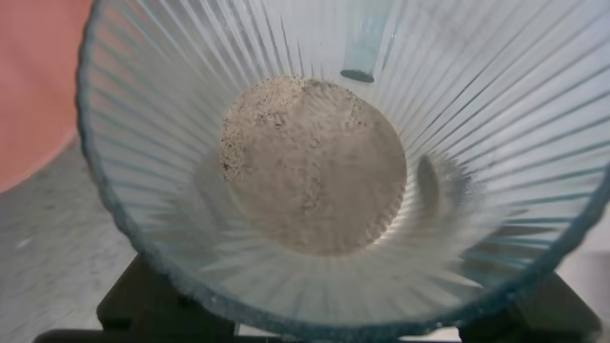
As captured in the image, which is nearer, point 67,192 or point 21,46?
point 21,46

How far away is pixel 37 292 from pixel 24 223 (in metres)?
0.05

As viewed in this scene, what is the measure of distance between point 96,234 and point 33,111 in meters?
0.12

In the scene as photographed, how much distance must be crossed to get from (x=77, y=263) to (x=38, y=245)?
0.03 metres

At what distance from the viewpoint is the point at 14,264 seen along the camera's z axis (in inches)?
7.12

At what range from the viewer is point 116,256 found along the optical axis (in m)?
0.24

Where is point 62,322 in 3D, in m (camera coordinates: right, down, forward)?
(-0.162, 0.100, 0.207)

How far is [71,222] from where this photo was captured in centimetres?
20.5

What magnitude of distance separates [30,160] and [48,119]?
0.02 metres

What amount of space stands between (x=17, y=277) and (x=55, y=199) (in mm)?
49

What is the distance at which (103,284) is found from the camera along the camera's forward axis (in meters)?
0.23

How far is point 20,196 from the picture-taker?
180 mm

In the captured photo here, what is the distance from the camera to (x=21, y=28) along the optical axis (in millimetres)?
136

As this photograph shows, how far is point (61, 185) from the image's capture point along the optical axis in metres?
0.20

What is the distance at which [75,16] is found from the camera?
0.13 m

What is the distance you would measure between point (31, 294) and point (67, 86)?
0.464ft

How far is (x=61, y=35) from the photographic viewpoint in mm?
135

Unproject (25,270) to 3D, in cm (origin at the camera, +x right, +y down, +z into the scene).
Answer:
(-16.8, 5.8, 18.5)

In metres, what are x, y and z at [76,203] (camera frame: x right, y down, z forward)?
(-0.152, 0.019, 0.206)
